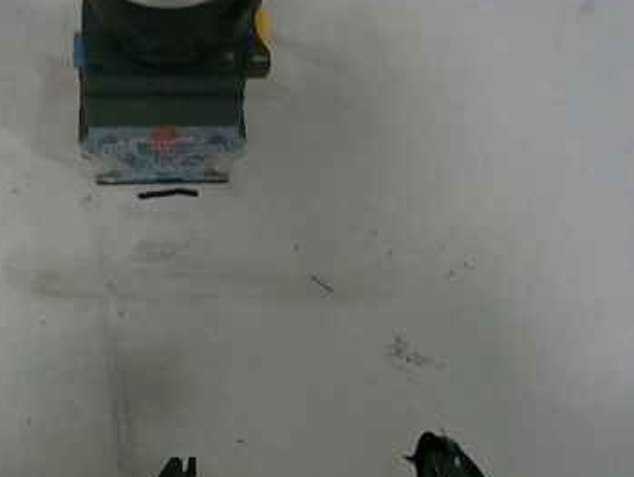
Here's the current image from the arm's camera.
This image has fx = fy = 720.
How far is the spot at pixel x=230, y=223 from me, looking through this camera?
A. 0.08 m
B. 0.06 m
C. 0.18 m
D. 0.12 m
C.

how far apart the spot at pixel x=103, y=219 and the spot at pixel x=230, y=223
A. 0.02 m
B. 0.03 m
B.

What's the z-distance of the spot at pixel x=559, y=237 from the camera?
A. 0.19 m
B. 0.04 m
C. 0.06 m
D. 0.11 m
A.

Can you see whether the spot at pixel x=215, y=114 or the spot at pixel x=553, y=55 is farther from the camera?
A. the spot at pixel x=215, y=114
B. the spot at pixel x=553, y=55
B.

